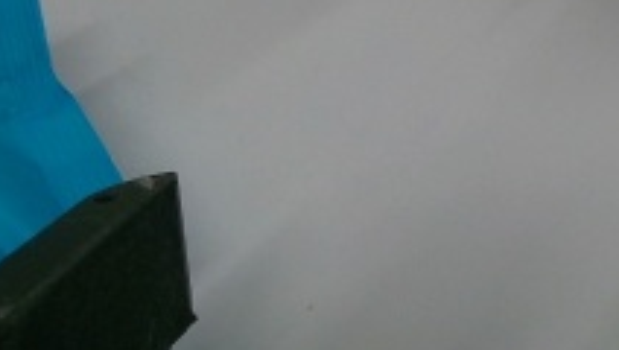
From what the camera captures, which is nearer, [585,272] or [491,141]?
[585,272]

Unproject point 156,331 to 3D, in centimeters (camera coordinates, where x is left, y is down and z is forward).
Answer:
(2.0, 2.1, 9.0)

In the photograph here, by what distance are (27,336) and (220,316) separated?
0.089 metres

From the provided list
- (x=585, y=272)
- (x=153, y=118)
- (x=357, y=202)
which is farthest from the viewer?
(x=153, y=118)

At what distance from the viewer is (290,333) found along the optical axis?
14.8cm

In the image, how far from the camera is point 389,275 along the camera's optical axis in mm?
152

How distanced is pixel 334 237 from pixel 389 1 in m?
0.096

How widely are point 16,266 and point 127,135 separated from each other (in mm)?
123

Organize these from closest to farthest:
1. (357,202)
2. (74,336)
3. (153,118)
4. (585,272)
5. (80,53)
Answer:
(74,336)
(585,272)
(357,202)
(153,118)
(80,53)

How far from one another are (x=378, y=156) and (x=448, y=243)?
0.111 feet

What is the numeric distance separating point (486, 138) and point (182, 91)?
93 millimetres

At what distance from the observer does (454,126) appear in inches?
6.98

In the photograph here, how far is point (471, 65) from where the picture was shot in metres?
0.191

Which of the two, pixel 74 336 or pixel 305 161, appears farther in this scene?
pixel 305 161

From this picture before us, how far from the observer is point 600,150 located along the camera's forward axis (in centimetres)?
16.4

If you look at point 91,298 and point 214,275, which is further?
point 214,275

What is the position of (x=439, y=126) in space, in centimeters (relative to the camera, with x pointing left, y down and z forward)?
(-3.7, -1.4, 17.8)

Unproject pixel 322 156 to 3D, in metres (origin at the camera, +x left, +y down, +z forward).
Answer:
(-0.004, -0.005, 0.178)

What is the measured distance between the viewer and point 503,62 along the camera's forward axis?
0.623 ft

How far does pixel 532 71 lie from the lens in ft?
0.610

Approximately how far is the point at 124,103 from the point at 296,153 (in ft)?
0.192

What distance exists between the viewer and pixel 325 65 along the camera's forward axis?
0.201 metres

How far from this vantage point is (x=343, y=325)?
147 mm
